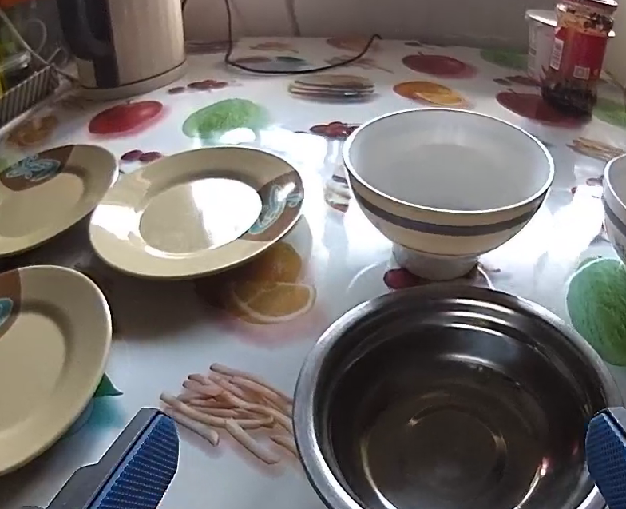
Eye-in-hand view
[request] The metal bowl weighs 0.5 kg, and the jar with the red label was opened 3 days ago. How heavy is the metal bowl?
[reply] 0.5 kg
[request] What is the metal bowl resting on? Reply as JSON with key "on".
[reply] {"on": "fruit-patterned tablecloth"}
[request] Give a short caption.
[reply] Plates and bowls on a bright table
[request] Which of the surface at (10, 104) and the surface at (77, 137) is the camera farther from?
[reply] the surface at (10, 104)
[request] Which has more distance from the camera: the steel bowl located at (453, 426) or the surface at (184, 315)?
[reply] the surface at (184, 315)
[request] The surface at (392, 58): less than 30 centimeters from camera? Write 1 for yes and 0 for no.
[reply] 0
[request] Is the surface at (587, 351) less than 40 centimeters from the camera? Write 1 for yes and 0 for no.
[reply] 1
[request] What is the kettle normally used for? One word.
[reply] Boiling
